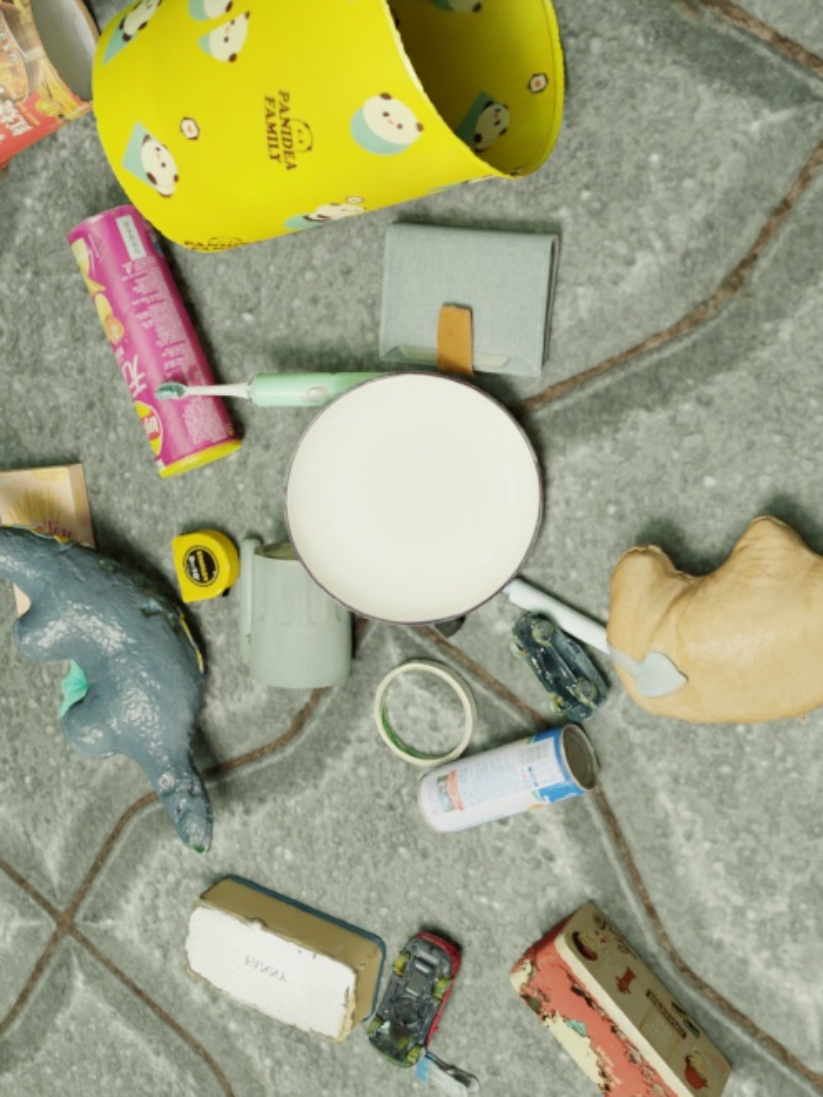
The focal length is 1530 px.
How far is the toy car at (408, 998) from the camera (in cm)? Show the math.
Edges: (440, 934), (387, 1059)
Actual size across the line of sight ~ 11.3 cm
Size in the image = sqrt((440 - 387)**2 + (1059 - 934)**2) = 136 px
Depth = focal length * actual size / size in the image = 1530 * 11.3 / 136 = 127.1 cm
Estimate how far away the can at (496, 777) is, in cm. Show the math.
Edges: (418, 807), (595, 754)
Actual size across the line of sight ~ 14.2 cm
Size in the image = sqrt((595 - 418)**2 + (807 - 754)**2) = 185 px
Depth = focal length * actual size / size in the image = 1530 * 14.2 / 185 = 117.4 cm
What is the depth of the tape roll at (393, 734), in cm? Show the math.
Edges: (423, 658), (423, 768)
Actual size across the line of sight ~ 8.8 cm
Size in the image = 768 - 658 = 110 px
Depth = focal length * actual size / size in the image = 1530 * 8.8 / 110 = 122.4 cm
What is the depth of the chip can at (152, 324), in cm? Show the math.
Edges: (102, 212), (204, 466)
Actual size across the line of sight ~ 22.1 cm
Size in the image = sqrt((204 - 102)**2 + (466 - 212)**2) = 274 px
Depth = focal length * actual size / size in the image = 1530 * 22.1 / 274 = 123.4 cm
